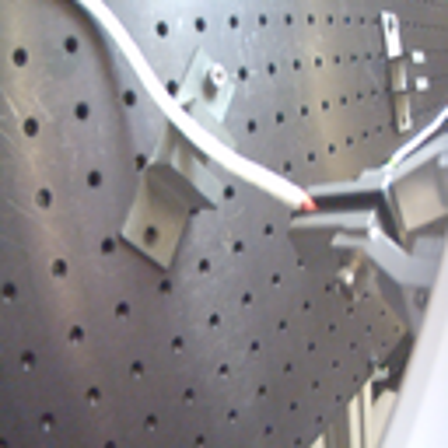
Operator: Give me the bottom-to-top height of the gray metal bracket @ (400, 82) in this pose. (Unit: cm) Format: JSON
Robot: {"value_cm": 3.0}
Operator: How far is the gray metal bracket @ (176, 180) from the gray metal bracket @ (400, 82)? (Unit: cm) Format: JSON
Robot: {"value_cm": 26.2}
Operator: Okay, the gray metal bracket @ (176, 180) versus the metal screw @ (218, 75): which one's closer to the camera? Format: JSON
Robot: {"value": "gray metal bracket"}
